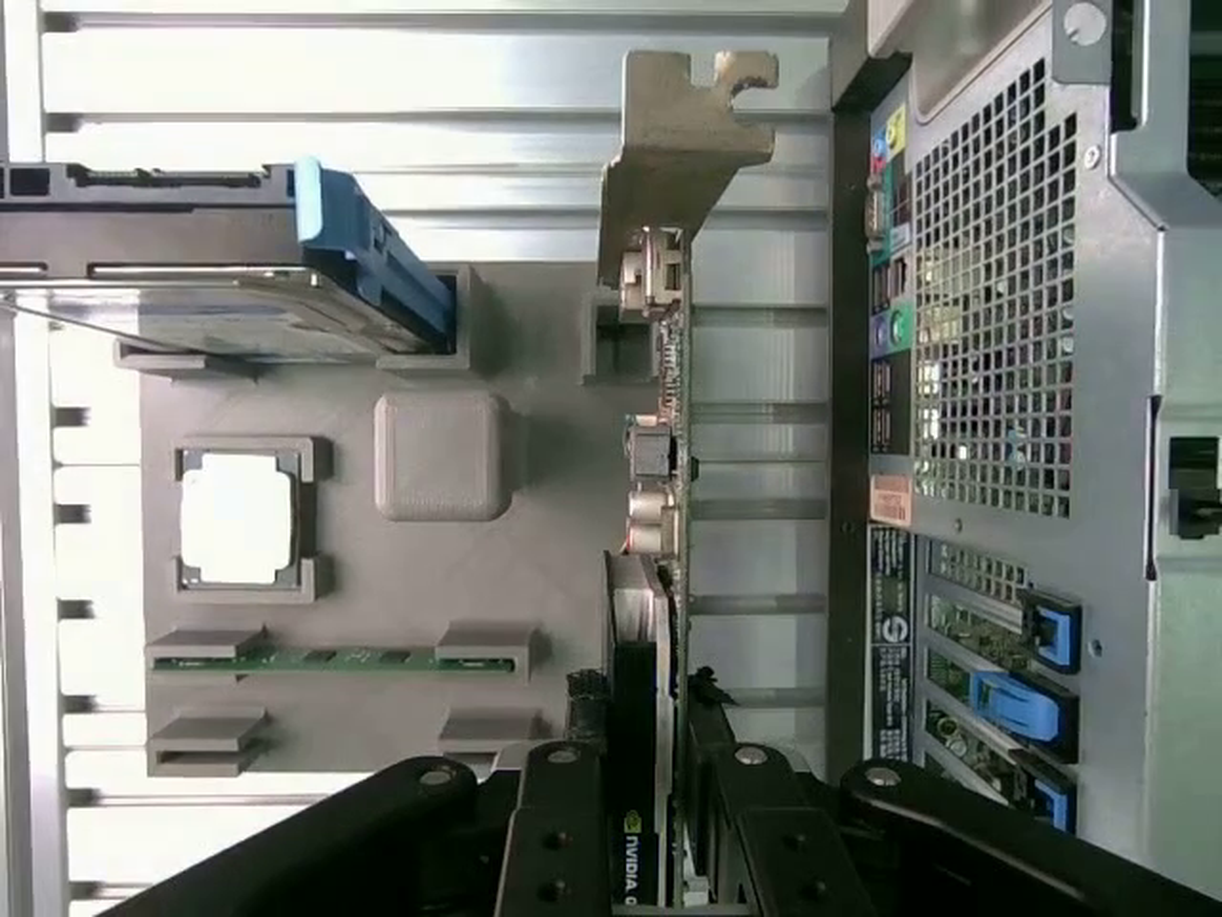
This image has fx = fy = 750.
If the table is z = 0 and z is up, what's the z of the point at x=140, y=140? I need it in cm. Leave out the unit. 0.0
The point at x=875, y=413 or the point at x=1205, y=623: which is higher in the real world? point at x=1205, y=623
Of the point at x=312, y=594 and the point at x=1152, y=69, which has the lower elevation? point at x=312, y=594
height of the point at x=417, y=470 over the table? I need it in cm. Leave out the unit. 14.6
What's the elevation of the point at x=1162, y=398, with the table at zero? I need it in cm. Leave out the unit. 16.9
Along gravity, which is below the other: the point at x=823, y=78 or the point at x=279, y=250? point at x=823, y=78
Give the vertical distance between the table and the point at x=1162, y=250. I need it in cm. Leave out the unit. 16.9
